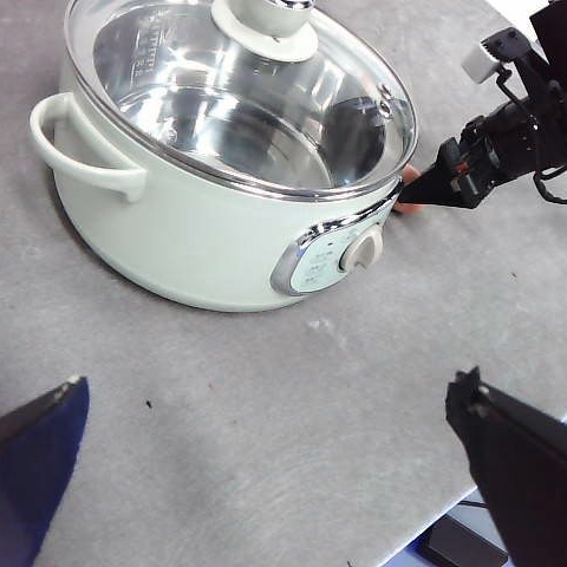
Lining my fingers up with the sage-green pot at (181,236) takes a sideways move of 5.3 cm left.
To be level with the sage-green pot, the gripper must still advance 19.1 cm.
